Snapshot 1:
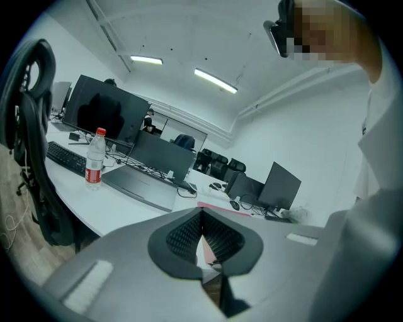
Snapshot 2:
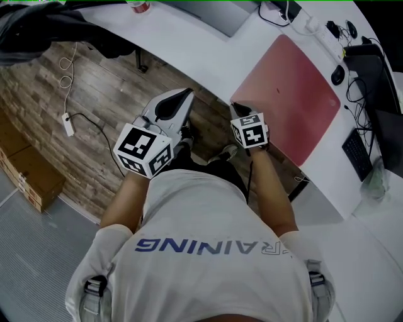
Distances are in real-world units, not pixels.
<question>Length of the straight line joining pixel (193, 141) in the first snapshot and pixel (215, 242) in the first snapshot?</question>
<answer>around 1.5 m</answer>
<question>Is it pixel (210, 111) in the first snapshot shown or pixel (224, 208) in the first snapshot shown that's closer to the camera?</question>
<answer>pixel (224, 208) in the first snapshot shown</answer>
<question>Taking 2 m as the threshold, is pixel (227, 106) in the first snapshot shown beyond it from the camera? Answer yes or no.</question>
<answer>yes</answer>
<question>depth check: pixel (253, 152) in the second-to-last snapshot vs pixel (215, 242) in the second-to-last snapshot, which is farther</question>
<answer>pixel (253, 152) in the second-to-last snapshot</answer>
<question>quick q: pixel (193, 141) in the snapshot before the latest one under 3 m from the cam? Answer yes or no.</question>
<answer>yes</answer>
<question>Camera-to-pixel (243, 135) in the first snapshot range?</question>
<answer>around 3.1 m</answer>
